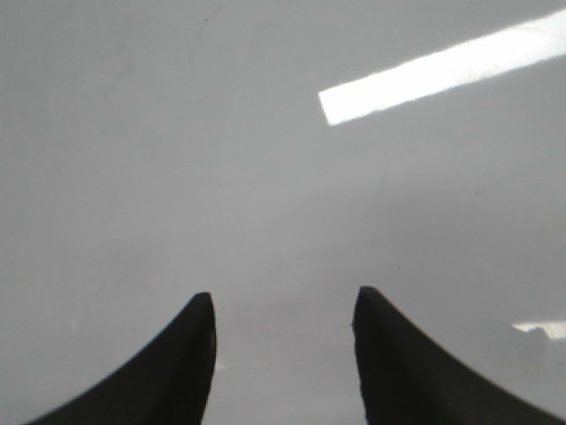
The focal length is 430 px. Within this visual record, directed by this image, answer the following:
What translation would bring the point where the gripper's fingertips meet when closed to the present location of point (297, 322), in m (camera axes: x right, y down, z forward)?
(0.006, 0.039, 0.141)

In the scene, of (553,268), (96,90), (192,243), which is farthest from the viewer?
(96,90)

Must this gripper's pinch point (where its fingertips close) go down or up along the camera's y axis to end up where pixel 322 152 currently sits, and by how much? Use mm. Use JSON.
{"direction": "up", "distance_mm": 63}

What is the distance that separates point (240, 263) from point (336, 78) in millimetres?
129

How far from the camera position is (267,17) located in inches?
11.25

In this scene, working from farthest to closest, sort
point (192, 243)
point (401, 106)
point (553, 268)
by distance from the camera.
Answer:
point (192, 243), point (401, 106), point (553, 268)

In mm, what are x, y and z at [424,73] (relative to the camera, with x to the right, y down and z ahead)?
(79, -74, 250)

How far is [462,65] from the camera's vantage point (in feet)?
0.799

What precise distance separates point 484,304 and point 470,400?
0.587 ft

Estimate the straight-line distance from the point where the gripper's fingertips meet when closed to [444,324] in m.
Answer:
0.146

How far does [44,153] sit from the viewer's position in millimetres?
336

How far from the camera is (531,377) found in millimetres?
217

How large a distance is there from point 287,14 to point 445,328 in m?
0.212

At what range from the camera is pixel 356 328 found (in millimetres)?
110

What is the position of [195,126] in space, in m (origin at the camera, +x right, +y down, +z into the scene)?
(-0.062, -0.052, 0.294)

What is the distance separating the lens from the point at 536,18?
234 millimetres

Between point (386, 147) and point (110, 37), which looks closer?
point (386, 147)

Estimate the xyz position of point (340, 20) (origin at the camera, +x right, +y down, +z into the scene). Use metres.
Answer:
(0.033, -0.113, 0.270)

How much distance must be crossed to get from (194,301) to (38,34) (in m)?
0.343

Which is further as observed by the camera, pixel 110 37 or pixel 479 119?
pixel 110 37

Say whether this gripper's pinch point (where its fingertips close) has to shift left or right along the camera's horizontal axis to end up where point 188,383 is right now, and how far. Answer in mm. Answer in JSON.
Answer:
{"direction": "left", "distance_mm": 20}

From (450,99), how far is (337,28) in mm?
83

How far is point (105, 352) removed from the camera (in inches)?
11.81

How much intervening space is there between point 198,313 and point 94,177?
0.254 m

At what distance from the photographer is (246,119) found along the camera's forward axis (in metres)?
0.282

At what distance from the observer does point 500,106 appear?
0.235m

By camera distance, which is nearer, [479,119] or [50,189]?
[479,119]
